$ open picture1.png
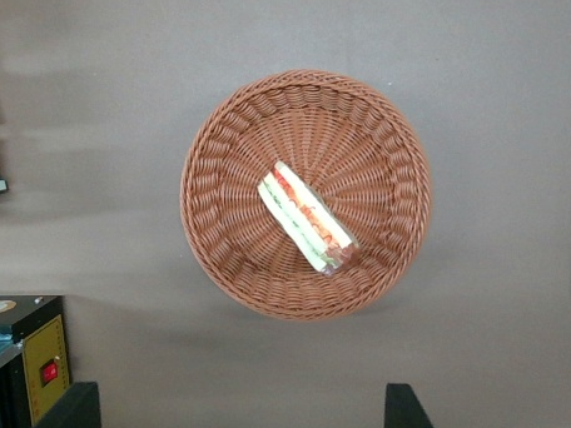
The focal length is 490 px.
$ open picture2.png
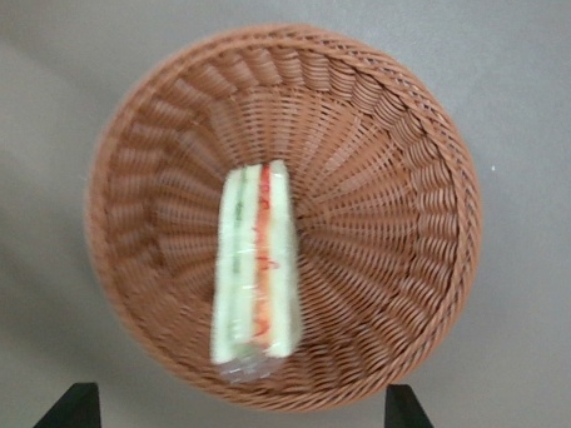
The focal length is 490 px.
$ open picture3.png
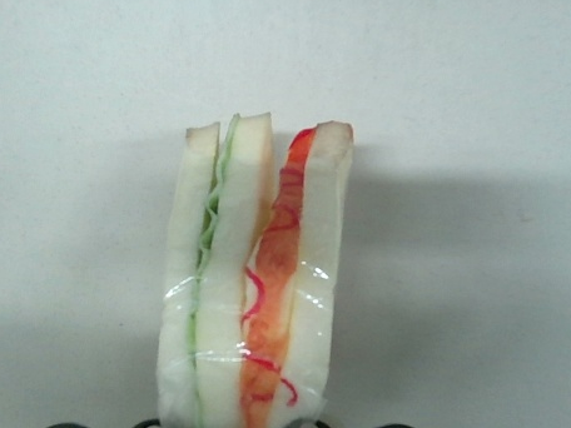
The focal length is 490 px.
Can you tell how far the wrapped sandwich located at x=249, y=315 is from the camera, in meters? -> 0.117
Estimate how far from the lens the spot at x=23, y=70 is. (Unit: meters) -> 0.195
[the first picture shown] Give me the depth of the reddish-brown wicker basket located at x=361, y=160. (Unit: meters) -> 0.600
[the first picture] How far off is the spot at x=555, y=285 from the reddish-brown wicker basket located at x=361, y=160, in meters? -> 0.303
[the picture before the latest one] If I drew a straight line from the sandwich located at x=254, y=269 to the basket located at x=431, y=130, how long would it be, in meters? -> 0.150
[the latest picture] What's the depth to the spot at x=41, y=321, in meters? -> 0.218
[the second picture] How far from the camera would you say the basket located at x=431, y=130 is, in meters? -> 0.327
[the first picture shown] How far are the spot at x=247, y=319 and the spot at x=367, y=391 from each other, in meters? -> 0.193
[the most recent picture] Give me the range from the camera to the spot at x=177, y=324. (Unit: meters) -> 0.118
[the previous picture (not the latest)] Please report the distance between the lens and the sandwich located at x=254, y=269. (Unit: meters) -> 0.325
